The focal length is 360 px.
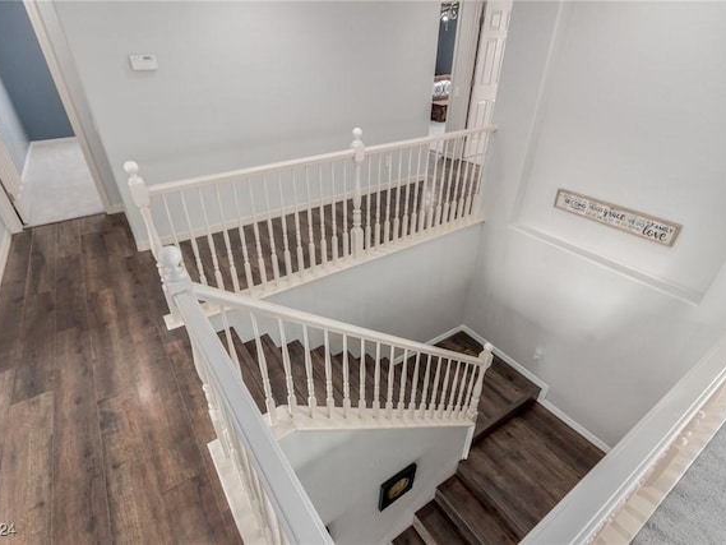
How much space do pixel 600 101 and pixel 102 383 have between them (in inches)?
153

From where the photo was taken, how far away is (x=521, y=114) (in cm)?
324

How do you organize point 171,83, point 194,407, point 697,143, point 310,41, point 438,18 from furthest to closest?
point 438,18 > point 310,41 > point 171,83 > point 697,143 > point 194,407

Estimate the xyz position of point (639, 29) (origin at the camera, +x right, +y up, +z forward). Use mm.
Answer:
(1861, 1633, 2512)

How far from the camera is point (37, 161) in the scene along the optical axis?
5.78 m

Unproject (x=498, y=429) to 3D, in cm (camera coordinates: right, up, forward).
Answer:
(136, -159, 373)

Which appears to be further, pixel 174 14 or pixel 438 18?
pixel 438 18

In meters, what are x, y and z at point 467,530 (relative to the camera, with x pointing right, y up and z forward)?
(0.90, -2.23, 3.18)

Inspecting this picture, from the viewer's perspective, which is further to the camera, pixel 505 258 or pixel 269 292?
pixel 505 258

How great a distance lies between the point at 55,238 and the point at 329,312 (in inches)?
109

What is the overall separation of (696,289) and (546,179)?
4.54ft

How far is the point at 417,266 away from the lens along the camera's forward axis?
12.2 ft

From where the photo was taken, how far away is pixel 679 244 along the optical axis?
8.91 ft

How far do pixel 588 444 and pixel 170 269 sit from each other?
412cm

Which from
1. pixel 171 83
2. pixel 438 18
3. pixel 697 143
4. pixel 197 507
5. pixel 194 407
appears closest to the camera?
pixel 197 507

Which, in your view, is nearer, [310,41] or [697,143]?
[697,143]

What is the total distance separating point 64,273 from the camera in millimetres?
2899

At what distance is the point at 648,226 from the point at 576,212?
1.76ft

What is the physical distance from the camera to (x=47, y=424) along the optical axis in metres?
1.77

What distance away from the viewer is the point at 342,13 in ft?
11.7

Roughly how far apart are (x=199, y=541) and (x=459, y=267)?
3.47m

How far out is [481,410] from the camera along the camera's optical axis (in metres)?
3.76

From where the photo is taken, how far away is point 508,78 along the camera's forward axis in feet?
10.7
